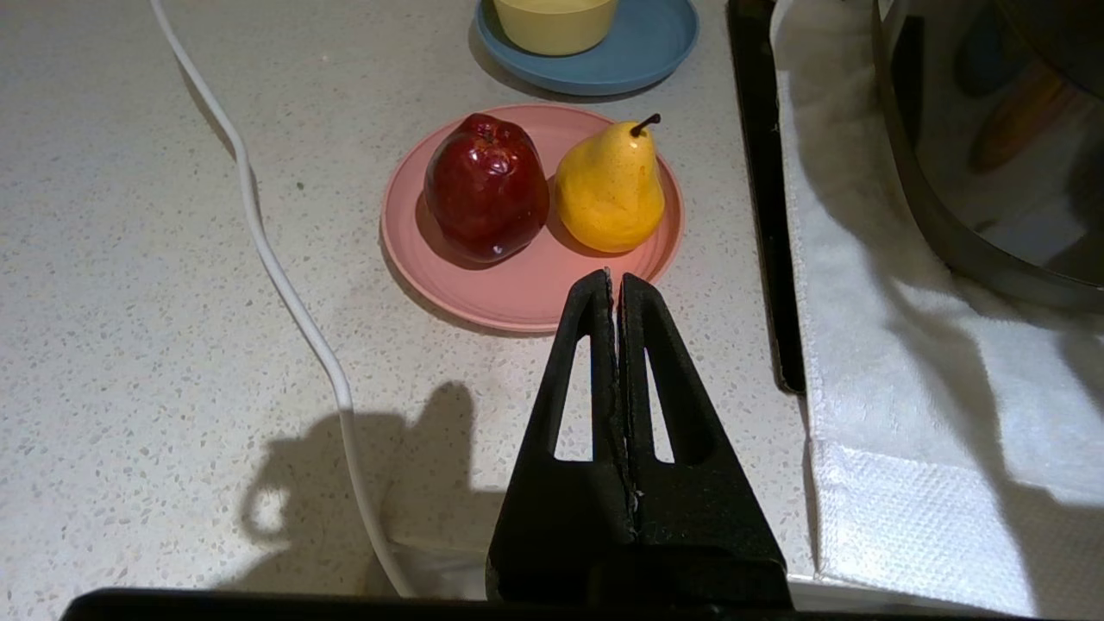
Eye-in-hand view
How much jaw opening does the apple at (485, 173) require?
[a] 0.136 m [b] 0.267 m [c] 0.069 m
-> [c]
